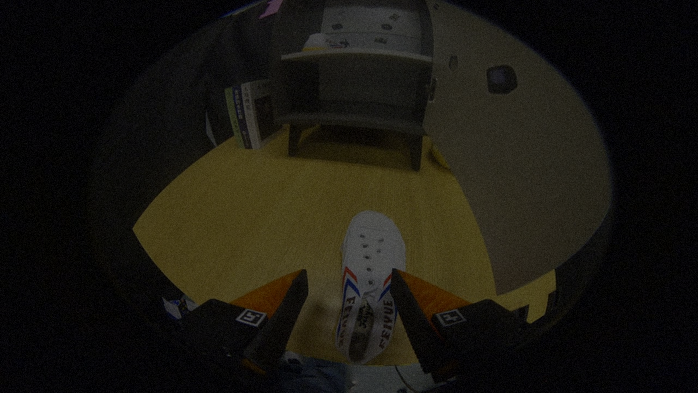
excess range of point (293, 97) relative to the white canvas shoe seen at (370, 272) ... 0.18 m
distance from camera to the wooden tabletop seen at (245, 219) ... 0.28 m
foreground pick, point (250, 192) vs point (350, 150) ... Point (250, 192)
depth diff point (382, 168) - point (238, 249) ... 0.17 m
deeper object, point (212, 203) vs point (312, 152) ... Point (312, 152)
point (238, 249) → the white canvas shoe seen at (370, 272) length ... 0.21 m
